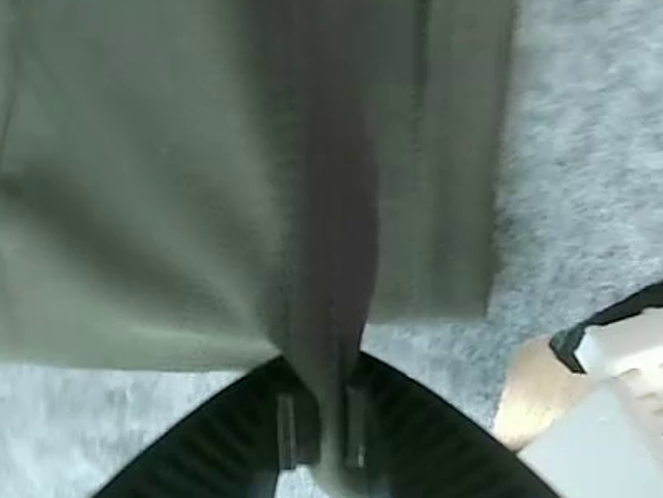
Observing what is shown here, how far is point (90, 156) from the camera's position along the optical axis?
15.5 centimetres

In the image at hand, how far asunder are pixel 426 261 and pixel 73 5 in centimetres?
9.0

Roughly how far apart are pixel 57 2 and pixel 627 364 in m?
0.150

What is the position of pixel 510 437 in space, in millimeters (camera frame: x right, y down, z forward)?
(51, 54, 212)

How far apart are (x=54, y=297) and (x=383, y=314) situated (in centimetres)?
7.4

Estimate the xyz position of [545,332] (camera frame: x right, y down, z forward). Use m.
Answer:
(0.056, 0.022, 0.195)

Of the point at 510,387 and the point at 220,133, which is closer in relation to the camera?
the point at 220,133

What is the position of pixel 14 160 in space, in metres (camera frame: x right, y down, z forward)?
(-0.065, -0.018, 0.156)

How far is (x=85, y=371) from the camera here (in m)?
0.191

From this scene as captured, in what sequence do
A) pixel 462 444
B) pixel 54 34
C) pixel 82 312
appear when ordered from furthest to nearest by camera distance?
pixel 82 312 > pixel 54 34 > pixel 462 444

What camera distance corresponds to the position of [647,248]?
0.606 ft

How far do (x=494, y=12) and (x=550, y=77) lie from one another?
23mm

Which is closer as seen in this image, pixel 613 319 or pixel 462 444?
pixel 462 444

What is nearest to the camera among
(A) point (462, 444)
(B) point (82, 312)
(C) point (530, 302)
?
(A) point (462, 444)

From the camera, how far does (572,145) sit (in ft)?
0.558

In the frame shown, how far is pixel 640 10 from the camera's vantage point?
15.6cm

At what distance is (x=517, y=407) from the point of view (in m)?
0.208

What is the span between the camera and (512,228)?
18.0 centimetres

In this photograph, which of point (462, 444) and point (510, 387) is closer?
point (462, 444)

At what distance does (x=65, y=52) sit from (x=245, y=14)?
0.035 metres

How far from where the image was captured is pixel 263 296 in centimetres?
16.4

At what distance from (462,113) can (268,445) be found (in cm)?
8.1

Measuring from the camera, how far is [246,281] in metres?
0.163
